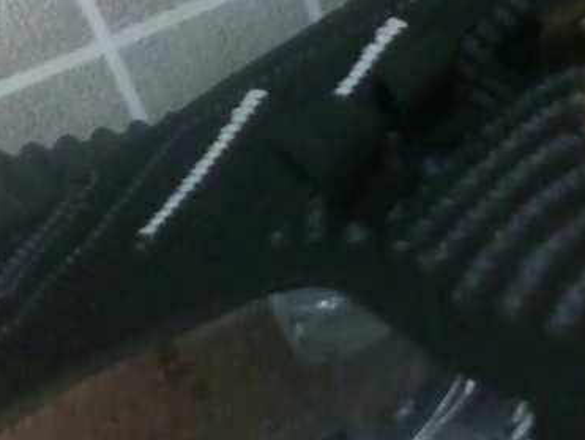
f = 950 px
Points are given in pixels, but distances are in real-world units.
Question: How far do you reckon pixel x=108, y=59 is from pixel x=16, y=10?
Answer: Straight line: 1.8cm.

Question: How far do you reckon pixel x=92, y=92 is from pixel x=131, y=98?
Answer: Straight line: 0.7cm.

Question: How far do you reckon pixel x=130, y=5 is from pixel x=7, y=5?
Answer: Straight line: 2.2cm.

